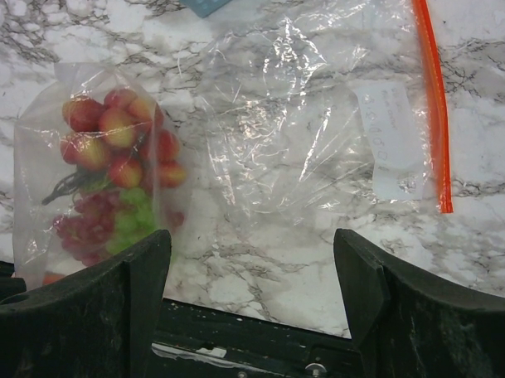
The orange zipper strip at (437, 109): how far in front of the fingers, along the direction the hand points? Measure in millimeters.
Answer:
Around 216 millimeters forward.
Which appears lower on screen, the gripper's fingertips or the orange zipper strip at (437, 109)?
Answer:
The gripper's fingertips are lower in the image.
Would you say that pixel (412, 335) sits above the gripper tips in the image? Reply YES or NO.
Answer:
NO.
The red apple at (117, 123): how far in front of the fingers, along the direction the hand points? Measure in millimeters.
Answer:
Around 172 millimeters forward.
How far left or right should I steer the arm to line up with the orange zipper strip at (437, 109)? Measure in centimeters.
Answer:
19.8 centimeters to the right, approximately.
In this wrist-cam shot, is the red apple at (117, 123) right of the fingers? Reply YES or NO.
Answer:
NO
